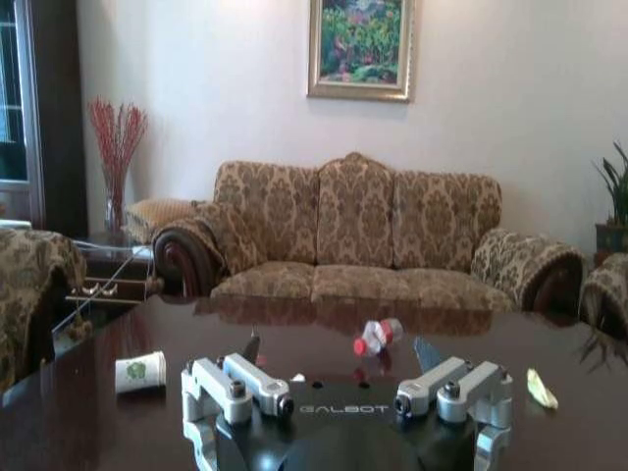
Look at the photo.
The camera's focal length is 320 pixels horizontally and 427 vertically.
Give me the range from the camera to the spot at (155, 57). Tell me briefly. About 2.52 meters from the camera.
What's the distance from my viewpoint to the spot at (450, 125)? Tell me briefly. Estimated at 2.53 meters.
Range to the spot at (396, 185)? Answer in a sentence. I'd estimate 2.31 meters.
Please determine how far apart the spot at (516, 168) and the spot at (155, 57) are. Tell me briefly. ~2.95 meters
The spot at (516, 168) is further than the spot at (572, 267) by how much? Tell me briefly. Looks like 0.89 meters.
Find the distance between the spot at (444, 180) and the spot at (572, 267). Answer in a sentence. It's about 0.88 meters.
